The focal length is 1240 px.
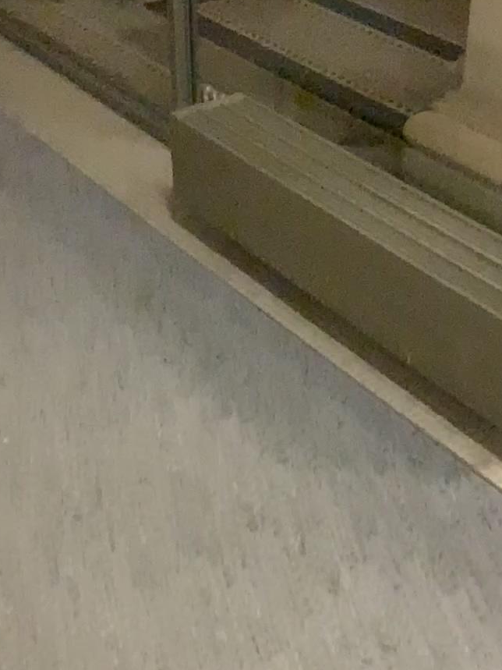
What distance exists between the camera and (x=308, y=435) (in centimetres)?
225

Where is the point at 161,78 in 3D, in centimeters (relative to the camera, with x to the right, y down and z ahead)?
(-23, -66, 325)

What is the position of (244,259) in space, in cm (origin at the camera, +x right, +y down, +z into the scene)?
(-2, -16, 276)

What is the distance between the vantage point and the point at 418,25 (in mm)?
4283

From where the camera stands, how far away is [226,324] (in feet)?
8.48

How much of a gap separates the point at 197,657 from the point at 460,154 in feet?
5.16

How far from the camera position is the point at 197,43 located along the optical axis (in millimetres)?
4009

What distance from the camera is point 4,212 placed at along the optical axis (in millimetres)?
3052

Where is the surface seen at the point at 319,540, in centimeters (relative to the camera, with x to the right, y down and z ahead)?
(11, 33, 200)

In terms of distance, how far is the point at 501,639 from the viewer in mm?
1809

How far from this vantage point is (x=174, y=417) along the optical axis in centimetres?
231

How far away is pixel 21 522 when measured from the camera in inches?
80.7

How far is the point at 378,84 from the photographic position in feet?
12.5
